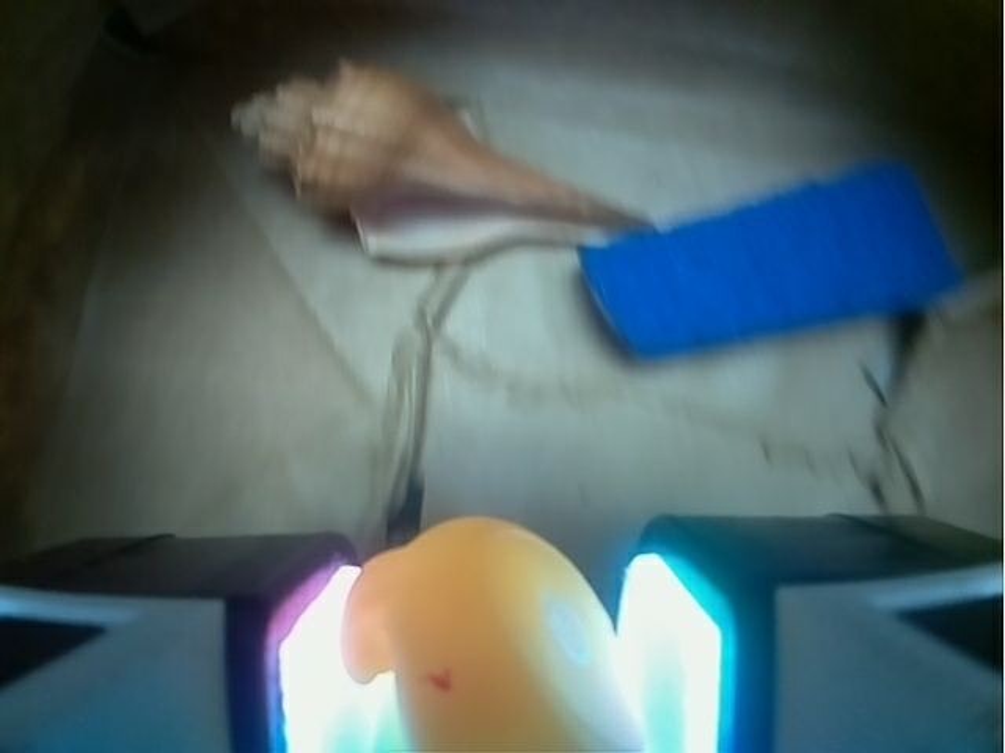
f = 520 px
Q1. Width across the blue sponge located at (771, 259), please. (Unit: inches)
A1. 1.0 in.

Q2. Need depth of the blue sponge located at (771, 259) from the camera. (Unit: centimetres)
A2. 9.3 cm.

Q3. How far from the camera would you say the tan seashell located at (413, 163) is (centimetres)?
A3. 9.8 cm.

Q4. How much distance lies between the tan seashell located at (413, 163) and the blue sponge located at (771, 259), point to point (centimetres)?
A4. 6.9 cm.

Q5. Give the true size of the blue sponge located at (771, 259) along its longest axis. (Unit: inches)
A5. 2.6 in.

